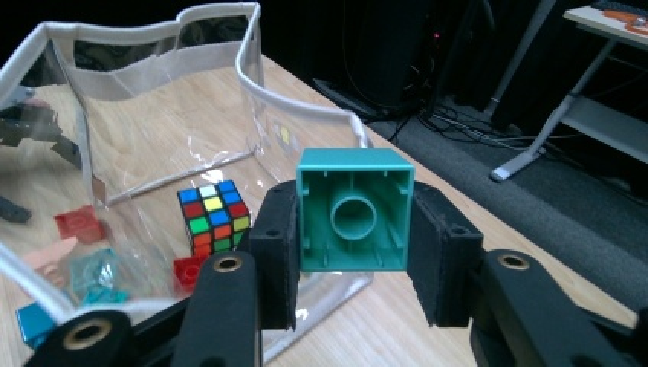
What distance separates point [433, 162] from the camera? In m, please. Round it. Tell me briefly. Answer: Seen from the camera, point [433, 162] lies at a depth of 1.6 metres.
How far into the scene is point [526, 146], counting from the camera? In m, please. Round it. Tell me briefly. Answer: The camera sees point [526, 146] at a depth of 1.9 metres.
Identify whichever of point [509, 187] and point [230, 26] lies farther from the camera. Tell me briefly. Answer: Looking at point [509, 187] and point [230, 26], the one further back is point [509, 187].
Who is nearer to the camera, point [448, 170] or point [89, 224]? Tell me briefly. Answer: Checking point [448, 170] against point [89, 224], the one with less depth is point [89, 224].
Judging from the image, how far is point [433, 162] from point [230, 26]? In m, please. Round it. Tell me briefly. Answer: Taking depth into account, point [433, 162] and point [230, 26] are 1.5 metres apart.
